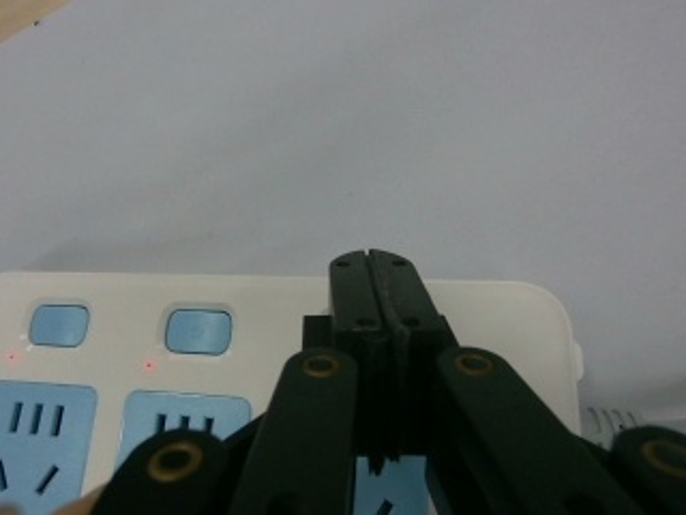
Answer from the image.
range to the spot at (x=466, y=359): 0.073 m
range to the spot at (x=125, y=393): 0.119 m
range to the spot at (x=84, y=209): 0.173 m
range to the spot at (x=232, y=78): 0.181 m
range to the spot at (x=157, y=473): 0.053 m
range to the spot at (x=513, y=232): 0.149 m
